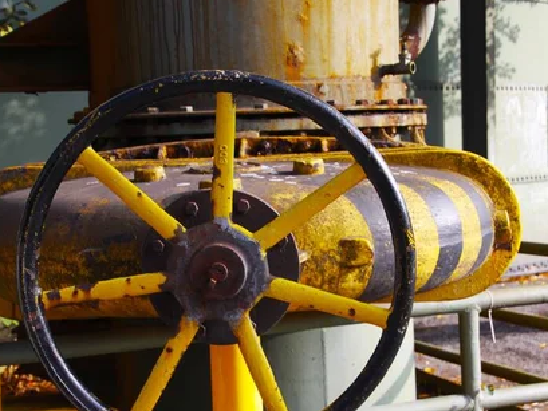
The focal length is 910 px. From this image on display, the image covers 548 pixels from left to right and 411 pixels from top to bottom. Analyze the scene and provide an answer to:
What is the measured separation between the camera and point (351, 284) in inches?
75.5

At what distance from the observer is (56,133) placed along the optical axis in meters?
6.46

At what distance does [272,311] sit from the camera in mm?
1732

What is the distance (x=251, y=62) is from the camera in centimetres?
271

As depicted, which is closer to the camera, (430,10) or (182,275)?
(182,275)

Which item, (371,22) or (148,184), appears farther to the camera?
(371,22)

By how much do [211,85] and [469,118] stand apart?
737 cm

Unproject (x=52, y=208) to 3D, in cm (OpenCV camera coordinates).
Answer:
(-50, 1, 208)

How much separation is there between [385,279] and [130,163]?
0.77 m

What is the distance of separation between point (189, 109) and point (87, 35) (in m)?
0.85

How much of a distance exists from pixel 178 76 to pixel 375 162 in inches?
15.0

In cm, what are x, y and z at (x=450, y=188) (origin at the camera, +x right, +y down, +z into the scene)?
(43, -4, 219)

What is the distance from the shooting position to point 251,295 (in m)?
1.63

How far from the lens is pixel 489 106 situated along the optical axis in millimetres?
8537

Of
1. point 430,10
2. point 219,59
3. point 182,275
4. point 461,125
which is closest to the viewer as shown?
point 182,275

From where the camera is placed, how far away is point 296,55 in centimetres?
273

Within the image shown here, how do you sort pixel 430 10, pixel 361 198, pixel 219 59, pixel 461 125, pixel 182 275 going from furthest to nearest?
pixel 461 125 → pixel 430 10 → pixel 219 59 → pixel 361 198 → pixel 182 275

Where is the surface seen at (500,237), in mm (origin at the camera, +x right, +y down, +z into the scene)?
(586, 83, 2334)

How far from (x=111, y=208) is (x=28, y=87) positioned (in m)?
1.59

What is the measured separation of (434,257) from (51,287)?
0.85 meters

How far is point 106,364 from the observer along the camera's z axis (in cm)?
437

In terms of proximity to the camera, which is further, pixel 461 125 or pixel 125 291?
pixel 461 125

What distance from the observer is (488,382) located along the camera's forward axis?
18.0ft
